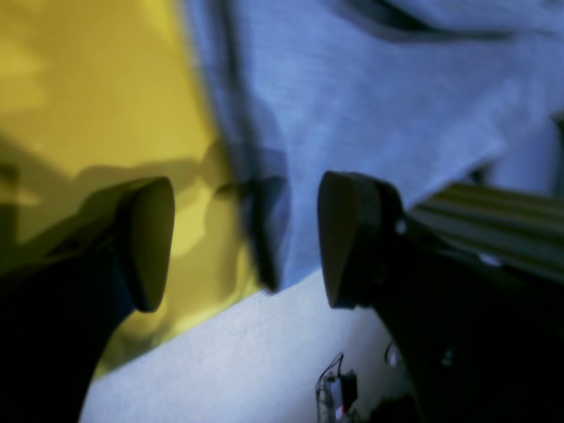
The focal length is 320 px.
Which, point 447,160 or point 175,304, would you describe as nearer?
point 175,304

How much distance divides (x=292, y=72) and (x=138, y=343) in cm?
13.3

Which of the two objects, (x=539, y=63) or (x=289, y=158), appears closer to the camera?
(x=289, y=158)

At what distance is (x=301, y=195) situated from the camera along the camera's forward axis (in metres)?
0.157

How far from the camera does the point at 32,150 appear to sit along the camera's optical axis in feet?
0.307

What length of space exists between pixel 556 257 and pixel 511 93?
0.163 m

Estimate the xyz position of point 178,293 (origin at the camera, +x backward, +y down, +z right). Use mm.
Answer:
(-135, 36, -45)

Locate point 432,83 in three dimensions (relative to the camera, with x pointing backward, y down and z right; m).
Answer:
(-0.199, -0.076, 0.089)

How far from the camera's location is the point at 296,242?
16.2 centimetres

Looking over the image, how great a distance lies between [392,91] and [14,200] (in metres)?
0.179

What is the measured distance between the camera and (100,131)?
0.337ft

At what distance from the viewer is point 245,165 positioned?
0.138 m

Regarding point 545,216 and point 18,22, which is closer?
point 18,22

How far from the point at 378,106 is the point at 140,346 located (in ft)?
0.542

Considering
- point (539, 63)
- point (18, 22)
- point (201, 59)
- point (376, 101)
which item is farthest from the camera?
point (539, 63)

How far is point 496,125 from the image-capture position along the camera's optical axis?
25.0 cm

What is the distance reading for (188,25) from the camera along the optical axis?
110 mm

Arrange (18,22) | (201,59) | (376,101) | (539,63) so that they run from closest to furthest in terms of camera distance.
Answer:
(18,22), (201,59), (376,101), (539,63)

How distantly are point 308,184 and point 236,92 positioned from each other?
5.6 cm

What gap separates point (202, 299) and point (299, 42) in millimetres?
120

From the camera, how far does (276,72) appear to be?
13.4 centimetres

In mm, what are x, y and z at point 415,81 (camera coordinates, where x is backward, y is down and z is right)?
(-191, -74, 76)

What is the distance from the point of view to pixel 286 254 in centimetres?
16.1
